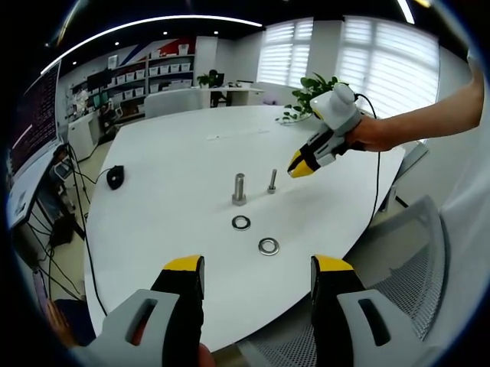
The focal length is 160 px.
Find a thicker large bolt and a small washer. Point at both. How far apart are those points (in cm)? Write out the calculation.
Thicker large bolt: at (239, 199), depth ≈ 33.7 cm
Small washer: at (268, 240), depth ≈ 28.0 cm
Offset across the image ≈ 9.1 cm
Depth offset = 33.7 - 28.0 = 5.7 cm
Straight-line distance = √(offset across the image² + depth offset²) = √(9.1² + 5.7²) = 10.7 cm
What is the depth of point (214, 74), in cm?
276.5
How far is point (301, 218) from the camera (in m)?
0.331
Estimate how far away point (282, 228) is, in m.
0.304
